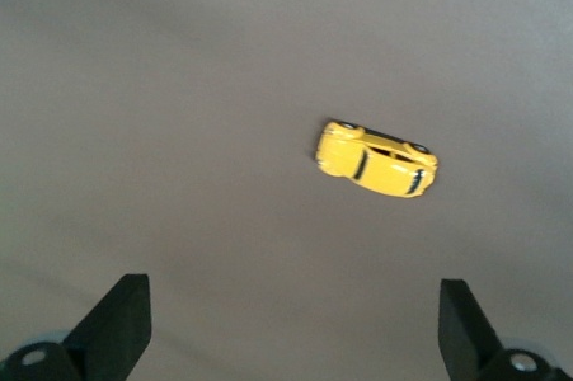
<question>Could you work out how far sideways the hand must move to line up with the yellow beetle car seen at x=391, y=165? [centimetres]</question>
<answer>6.5 right</answer>
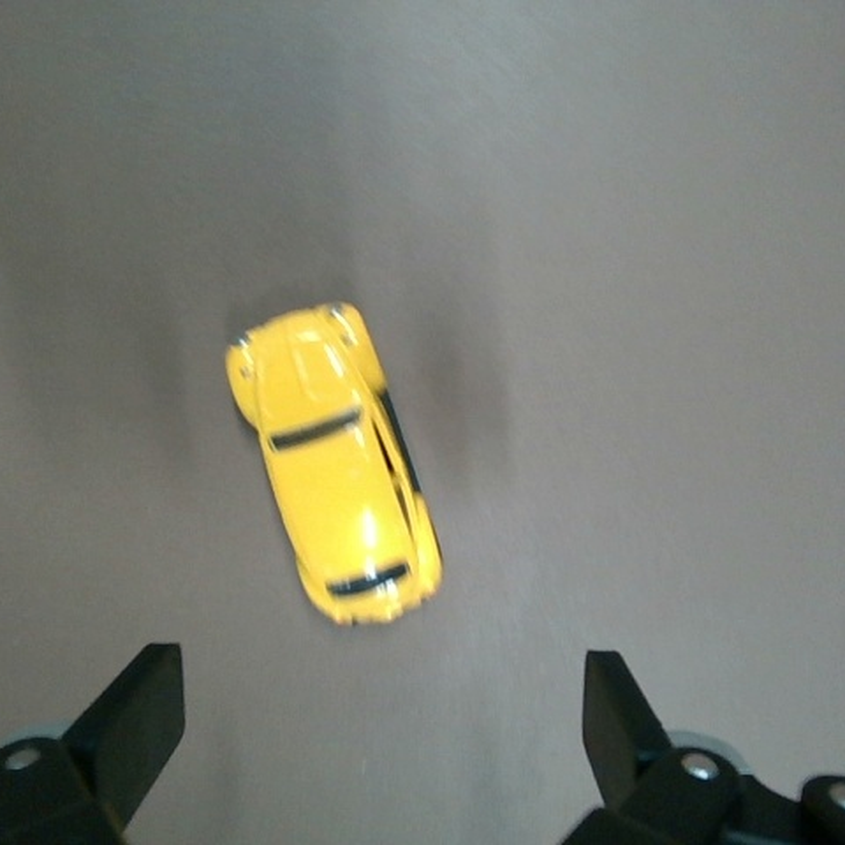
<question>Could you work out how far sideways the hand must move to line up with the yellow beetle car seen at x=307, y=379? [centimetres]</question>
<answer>2.6 left</answer>
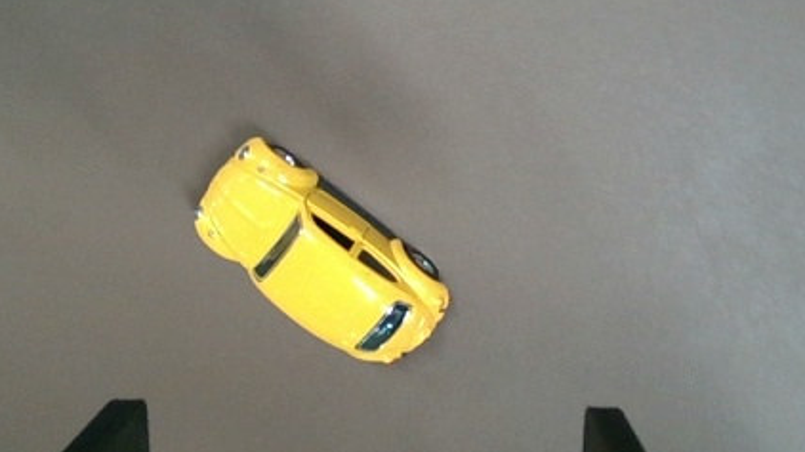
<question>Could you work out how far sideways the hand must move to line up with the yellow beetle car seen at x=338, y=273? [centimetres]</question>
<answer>1.7 left</answer>
